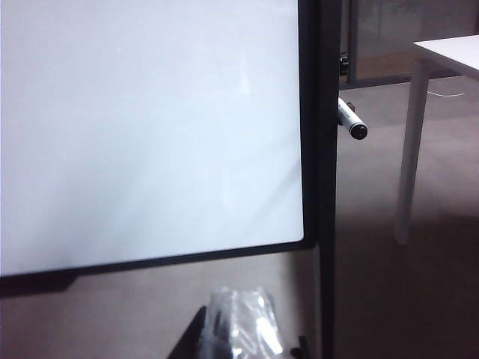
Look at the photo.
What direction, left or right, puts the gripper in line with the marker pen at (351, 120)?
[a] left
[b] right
b
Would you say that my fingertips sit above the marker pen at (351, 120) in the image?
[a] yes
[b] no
b
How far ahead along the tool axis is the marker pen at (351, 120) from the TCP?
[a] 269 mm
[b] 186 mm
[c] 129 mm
a
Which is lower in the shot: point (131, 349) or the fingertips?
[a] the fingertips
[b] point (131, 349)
b
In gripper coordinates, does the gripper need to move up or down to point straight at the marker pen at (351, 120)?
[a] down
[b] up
a
